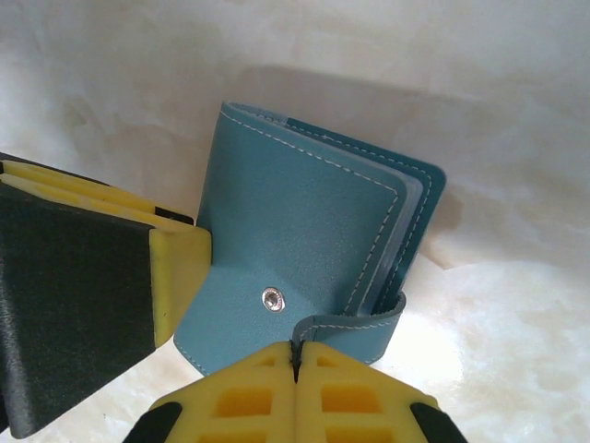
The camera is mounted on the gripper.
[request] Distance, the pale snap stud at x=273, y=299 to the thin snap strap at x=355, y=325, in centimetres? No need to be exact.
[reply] About 3 centimetres apart.
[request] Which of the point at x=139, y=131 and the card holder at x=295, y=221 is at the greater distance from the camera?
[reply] The point at x=139, y=131 is deeper.
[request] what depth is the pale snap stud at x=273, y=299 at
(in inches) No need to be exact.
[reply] Depth: 5 inches.
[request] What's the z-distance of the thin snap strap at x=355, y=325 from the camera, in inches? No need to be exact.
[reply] The camera is 4 inches from the thin snap strap at x=355, y=325.
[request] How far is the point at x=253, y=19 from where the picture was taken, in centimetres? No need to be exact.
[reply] Depth: 13 centimetres.
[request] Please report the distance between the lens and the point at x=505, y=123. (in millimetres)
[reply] That's 112 millimetres.
